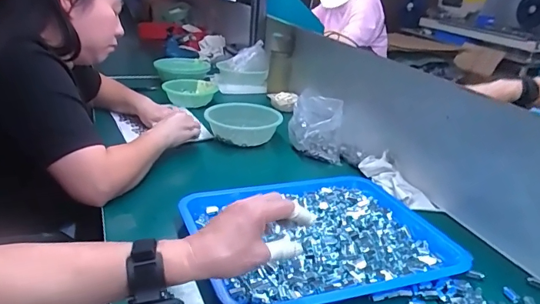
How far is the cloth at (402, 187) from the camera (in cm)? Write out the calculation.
Endpoints: (359, 163), (440, 210)
Actual span: about 19.1 cm
Span in the image = sqrt((440 - 359)^2 + (210 - 163)^2) = 94 px
Focal length: about 430 px
Depth = focal length * actual span / span in the image = 430 * 19.1 / 94 = 87.4 cm
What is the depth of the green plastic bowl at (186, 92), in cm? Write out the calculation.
Endpoints: (161, 87), (217, 87)
Actual span: about 17.3 cm
Span in the image = 217 - 161 = 56 px
Depth = focal length * actual span / span in the image = 430 * 17.3 / 56 = 132.8 cm
